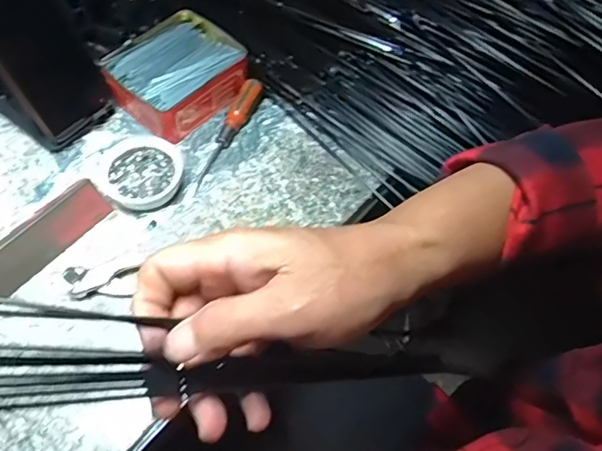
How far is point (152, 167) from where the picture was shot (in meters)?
0.495

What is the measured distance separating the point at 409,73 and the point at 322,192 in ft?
0.522

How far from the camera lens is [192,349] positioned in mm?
214

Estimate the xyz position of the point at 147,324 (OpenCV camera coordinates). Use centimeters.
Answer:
(-6.6, 4.3, 22.4)

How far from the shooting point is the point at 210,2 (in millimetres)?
591

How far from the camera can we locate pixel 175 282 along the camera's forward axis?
0.228 metres

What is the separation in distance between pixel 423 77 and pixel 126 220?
33.0 centimetres

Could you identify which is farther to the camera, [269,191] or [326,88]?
[326,88]

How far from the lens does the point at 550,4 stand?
1.640ft

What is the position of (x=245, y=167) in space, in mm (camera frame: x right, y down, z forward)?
(-56, -58, 519)

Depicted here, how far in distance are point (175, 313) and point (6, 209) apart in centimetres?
32.6

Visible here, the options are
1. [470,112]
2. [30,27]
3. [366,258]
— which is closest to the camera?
[366,258]

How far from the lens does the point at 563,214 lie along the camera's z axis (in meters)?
0.273

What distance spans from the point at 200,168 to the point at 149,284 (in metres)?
0.298

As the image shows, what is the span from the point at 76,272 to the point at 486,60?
43.9 centimetres

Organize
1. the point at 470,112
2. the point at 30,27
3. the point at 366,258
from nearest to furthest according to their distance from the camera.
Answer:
the point at 366,258 < the point at 30,27 < the point at 470,112

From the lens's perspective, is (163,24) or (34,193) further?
(163,24)

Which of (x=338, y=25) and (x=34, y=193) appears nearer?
(x=34, y=193)

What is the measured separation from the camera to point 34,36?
0.463 m

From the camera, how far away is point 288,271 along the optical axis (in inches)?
8.42

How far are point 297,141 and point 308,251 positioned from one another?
336mm

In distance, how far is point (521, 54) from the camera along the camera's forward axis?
0.522 metres

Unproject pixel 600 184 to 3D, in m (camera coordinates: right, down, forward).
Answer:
(0.156, -0.021, 0.283)
